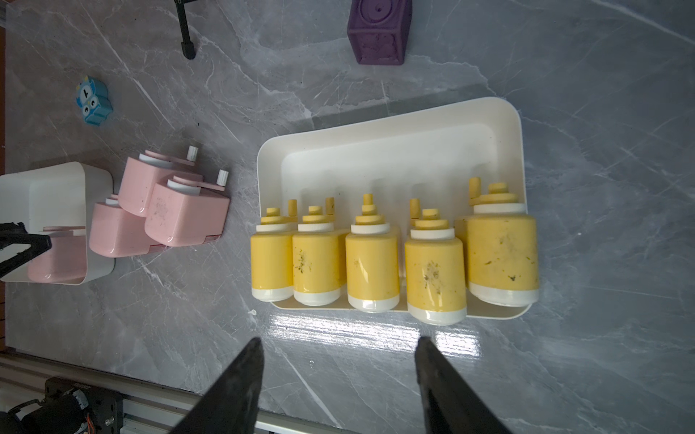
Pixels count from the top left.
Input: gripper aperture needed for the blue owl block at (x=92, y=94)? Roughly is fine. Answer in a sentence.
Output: Measured across, the blue owl block at (x=92, y=94) comes to 5 cm.
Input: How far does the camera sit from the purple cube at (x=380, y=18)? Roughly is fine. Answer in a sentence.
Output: The purple cube at (x=380, y=18) appears at a camera distance of 24 cm.
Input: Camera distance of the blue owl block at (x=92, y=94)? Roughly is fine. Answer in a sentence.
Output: The depth of the blue owl block at (x=92, y=94) is 42 cm.
